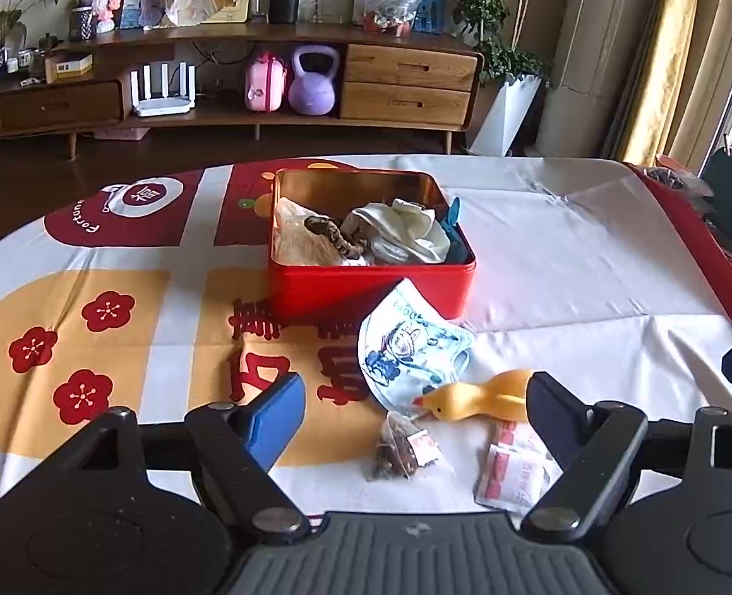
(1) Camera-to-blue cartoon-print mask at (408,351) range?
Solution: 376mm
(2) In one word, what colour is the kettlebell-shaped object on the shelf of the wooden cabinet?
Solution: Purple
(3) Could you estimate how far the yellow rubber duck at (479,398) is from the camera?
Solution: 331mm
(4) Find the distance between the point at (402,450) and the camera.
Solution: 294mm
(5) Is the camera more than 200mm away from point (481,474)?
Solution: yes
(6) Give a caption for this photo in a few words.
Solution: Gripper facing a cluttered living-room table
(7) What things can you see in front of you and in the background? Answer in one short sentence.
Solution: I see a red box of odds and ends, a cartoon-print item, a yellow duck-like toy, small packets, a covered table, and a wooden cabinet with a kettlebell and a router.
